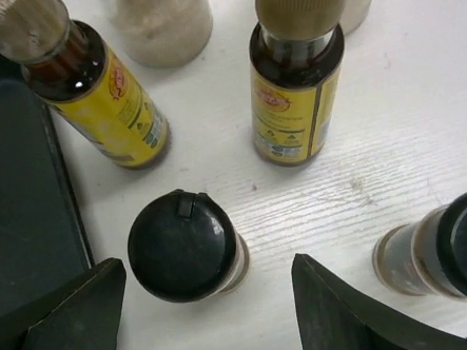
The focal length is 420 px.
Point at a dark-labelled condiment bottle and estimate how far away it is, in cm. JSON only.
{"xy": [188, 253], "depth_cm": 15.2}
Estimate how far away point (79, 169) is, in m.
0.277
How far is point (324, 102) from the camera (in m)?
0.180
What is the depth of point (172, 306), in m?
0.253
